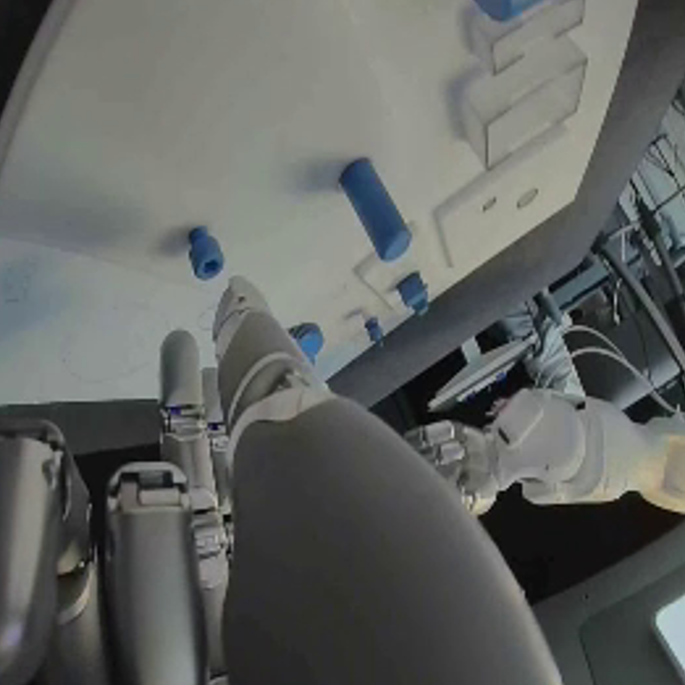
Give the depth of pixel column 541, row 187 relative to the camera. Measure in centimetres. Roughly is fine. 29
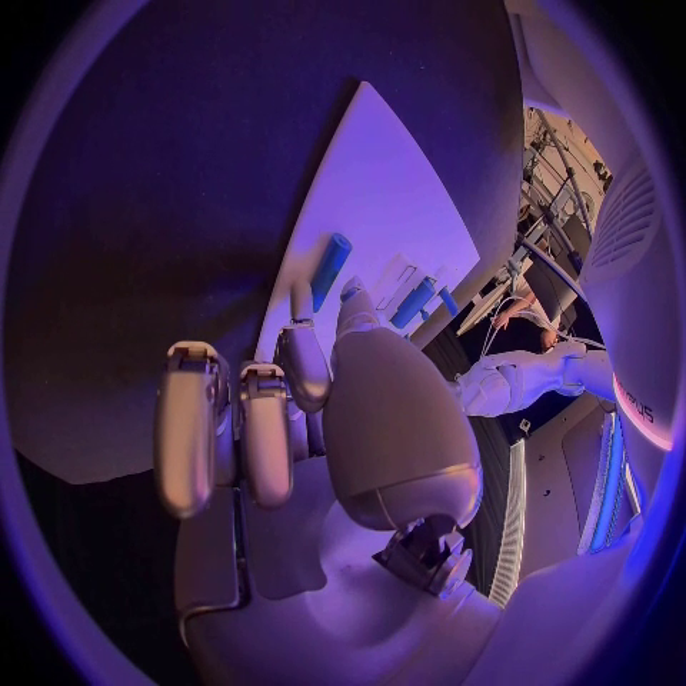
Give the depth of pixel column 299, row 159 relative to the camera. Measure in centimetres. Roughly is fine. 8
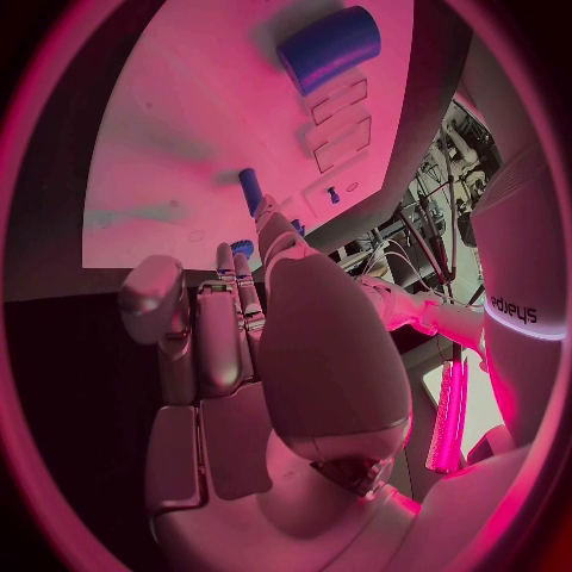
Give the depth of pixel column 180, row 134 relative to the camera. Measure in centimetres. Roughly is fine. 8
